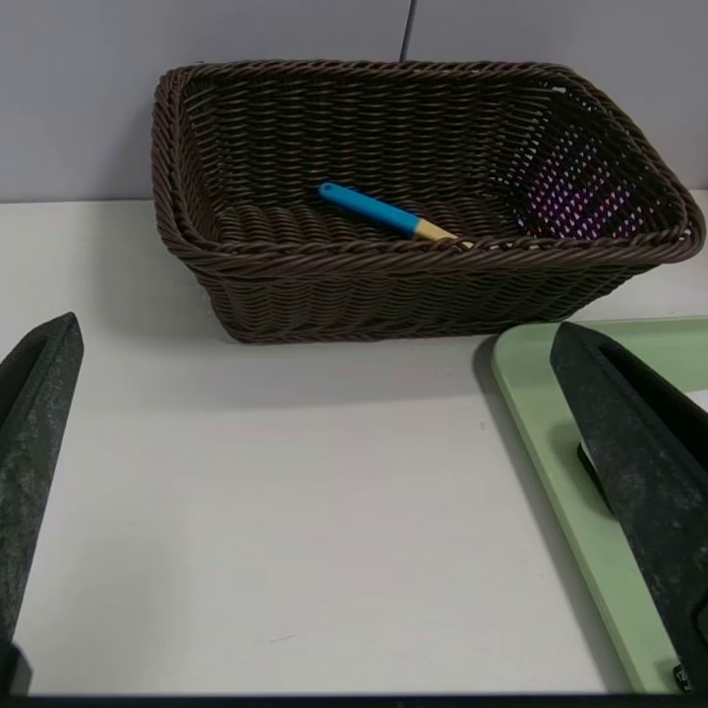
I'm about to grab the dark brown wicker basket. How wide is it?
[A] 18.9 centimetres
[B] 36.2 centimetres
[A] 18.9 centimetres
wondering how long the dark brown wicker basket is
[A] 8.9 centimetres
[B] 29.6 centimetres
[C] 16.2 centimetres
[B] 29.6 centimetres
If I'm looking through this camera, how far away is the dark brown wicker basket?
[A] 22.1 centimetres
[B] 14.1 centimetres
[C] 34.5 centimetres
[C] 34.5 centimetres
Tell me the distance between the blue handle at (388, 212) and the dark brown wicker basket at (425, 285).
[A] 12.1 centimetres
[B] 24.6 centimetres
[A] 12.1 centimetres
